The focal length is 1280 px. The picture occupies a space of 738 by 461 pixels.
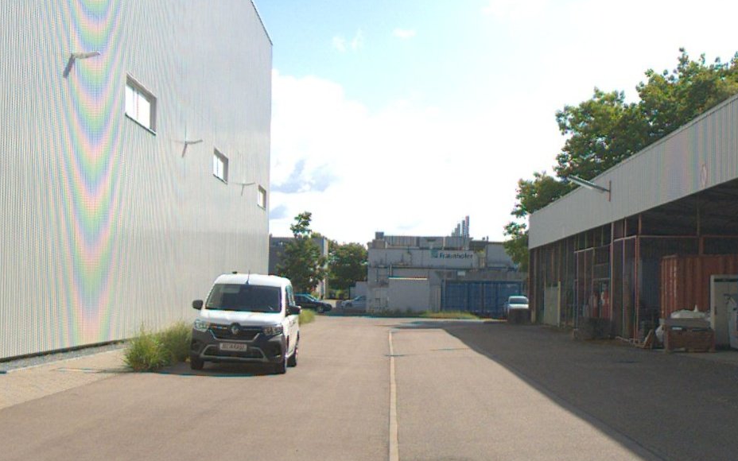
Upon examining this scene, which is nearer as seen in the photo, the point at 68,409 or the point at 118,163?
the point at 68,409

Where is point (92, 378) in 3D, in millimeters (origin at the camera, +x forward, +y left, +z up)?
(20897, 4482, -2296)

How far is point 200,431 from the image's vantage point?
46.7ft

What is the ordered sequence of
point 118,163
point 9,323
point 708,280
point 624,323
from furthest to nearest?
point 624,323 > point 708,280 > point 118,163 > point 9,323

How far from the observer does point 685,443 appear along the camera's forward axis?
508 inches

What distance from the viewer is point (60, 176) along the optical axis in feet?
86.4

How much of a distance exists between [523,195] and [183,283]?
40633 mm

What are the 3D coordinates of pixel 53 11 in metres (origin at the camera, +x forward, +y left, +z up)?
(25.69, 6.19, 4.10)

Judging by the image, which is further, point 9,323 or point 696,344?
point 696,344

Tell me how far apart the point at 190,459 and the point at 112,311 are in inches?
784

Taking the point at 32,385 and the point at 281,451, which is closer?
the point at 281,451

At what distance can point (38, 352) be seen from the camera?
24856 mm

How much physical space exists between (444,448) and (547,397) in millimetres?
6060

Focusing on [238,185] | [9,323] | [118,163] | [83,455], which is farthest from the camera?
[238,185]

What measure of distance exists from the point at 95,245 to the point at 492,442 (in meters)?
17.5

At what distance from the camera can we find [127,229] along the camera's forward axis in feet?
108

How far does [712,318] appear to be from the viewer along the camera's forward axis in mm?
35075

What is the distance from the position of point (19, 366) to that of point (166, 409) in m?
6.59

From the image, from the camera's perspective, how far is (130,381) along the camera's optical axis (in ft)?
68.4

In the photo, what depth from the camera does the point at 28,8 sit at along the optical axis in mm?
23938

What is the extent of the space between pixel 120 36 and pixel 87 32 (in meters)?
3.36

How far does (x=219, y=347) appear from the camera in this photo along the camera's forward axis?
23.6 meters

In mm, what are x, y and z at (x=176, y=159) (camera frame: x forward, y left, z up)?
(40471, 5985, 2098)
